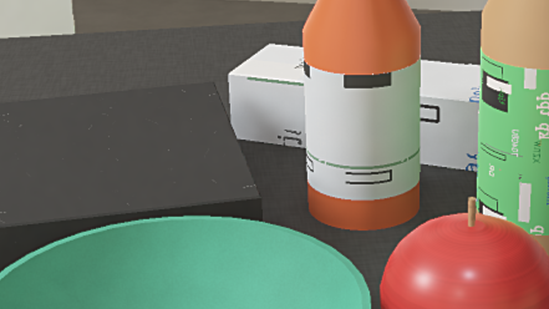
the point at (x=325, y=228) depth estimate:
57 cm.
measured depth of the box at (x=30, y=186):
54 cm.
deeper of the point at (x=95, y=95) and the bottle at (x=548, y=82):
The point at (x=95, y=95).
the point at (x=279, y=28) depth:
85 cm.
depth at the point at (x=183, y=257):
50 cm.
dist the bottle at (x=548, y=82) to the box at (x=30, y=186):
22 cm.
